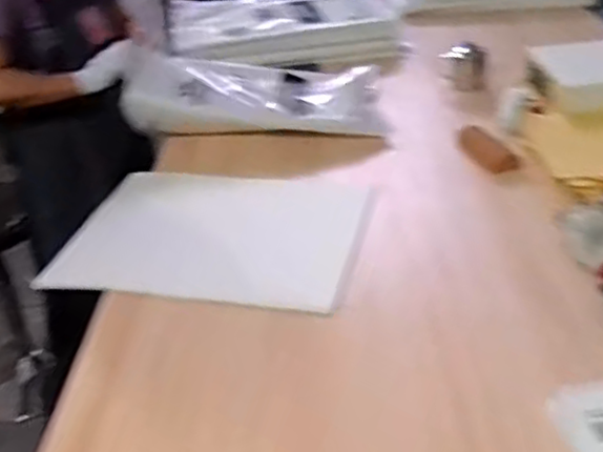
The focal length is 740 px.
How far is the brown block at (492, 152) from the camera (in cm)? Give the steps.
Opposite edges: (459, 129), (515, 170)
Actual span ≈ 13.7 cm
Span in the image = sqrt((515 - 459)^2 + (170 - 129)^2) = 69 px
Distance = focal length * actual span / span in the image = 740 * 13.7 / 69 = 146.9 cm
